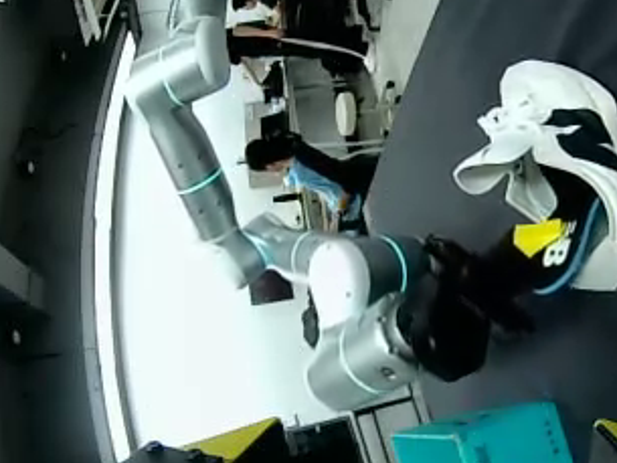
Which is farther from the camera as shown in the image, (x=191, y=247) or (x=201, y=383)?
(x=191, y=247)

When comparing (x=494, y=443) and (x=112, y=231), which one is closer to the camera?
(x=494, y=443)

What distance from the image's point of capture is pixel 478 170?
36.2cm

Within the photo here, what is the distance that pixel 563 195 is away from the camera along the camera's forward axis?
0.326 meters

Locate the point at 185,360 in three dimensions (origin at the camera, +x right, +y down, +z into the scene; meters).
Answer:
(-1.049, 0.996, 3.276)

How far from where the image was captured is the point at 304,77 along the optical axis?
4.350m

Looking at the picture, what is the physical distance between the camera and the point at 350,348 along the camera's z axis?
46.1cm

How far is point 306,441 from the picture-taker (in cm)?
269.5

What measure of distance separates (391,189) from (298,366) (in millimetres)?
2527

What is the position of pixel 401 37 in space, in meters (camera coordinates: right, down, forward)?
(0.587, -1.411, 2.820)

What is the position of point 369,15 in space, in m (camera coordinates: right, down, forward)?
(0.410, -1.889, 3.383)

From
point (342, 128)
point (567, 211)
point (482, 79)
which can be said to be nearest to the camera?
point (567, 211)

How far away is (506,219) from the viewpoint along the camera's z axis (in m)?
0.554

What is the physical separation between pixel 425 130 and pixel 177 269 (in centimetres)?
316.0

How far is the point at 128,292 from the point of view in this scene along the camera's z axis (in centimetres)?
350.5

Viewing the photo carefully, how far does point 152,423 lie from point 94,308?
99.7 centimetres

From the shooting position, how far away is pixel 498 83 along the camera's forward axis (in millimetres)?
529

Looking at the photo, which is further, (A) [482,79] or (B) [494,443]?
(A) [482,79]

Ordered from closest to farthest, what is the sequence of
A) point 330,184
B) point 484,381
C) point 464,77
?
point 464,77, point 484,381, point 330,184

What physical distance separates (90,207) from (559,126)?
3727 mm

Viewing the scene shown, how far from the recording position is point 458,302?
14.04 inches

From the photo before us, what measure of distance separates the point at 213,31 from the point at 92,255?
3.068 metres

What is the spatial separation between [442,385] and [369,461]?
1.997 meters
